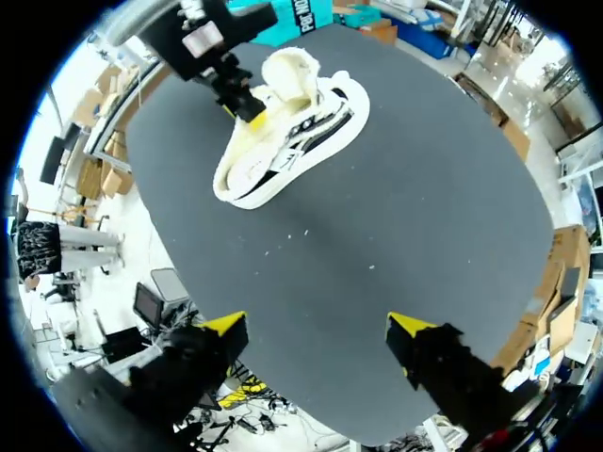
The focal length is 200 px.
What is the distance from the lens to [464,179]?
242mm

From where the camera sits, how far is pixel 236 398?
0.97 m

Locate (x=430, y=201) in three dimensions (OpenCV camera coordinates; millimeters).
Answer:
(167, -57, 247)

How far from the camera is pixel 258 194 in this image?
0.25 meters

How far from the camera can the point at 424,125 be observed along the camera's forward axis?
255mm

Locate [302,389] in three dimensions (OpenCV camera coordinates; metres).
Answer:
(-0.018, 0.232, 0.244)

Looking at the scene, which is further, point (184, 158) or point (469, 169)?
point (184, 158)

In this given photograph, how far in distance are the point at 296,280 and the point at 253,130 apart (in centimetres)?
20.9

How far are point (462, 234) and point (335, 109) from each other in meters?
0.25

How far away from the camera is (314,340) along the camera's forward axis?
250 millimetres

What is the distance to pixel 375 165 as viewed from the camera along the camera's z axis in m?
0.26

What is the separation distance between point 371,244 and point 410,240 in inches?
2.19

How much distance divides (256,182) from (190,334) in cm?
19.4

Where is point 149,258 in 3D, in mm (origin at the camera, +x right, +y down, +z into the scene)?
(-1279, 138, 1133)

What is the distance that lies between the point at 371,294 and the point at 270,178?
0.651 ft

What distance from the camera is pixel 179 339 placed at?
6.0 centimetres

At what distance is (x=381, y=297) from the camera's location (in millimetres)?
245

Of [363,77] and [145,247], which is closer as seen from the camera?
[363,77]

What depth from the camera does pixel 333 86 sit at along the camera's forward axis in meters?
0.22

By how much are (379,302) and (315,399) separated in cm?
19.1

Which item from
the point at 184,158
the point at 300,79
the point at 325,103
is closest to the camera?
the point at 300,79

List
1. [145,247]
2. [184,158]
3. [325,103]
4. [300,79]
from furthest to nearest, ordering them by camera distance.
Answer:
[145,247], [184,158], [325,103], [300,79]

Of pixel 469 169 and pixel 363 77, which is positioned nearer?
pixel 469 169
